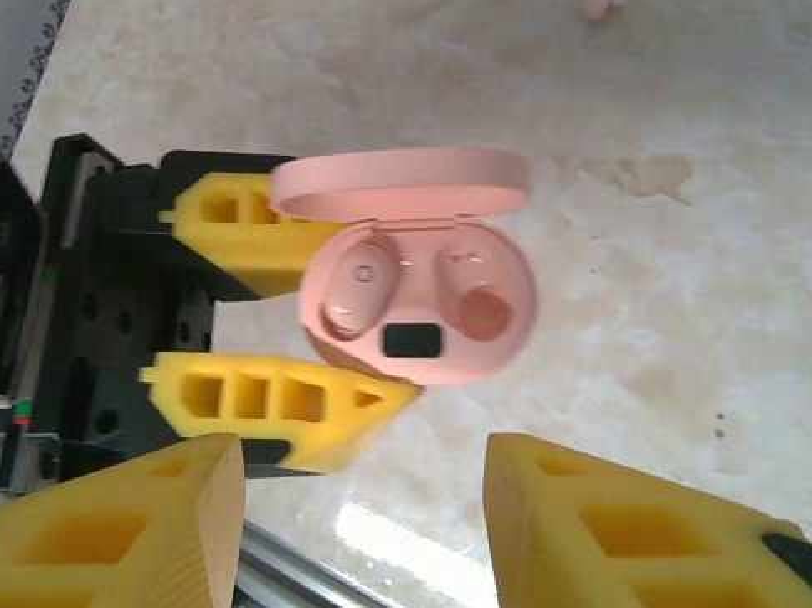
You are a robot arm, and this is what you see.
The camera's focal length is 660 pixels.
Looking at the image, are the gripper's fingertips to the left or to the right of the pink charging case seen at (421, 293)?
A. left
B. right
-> A.
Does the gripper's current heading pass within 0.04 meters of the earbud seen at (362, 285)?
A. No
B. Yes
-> B.
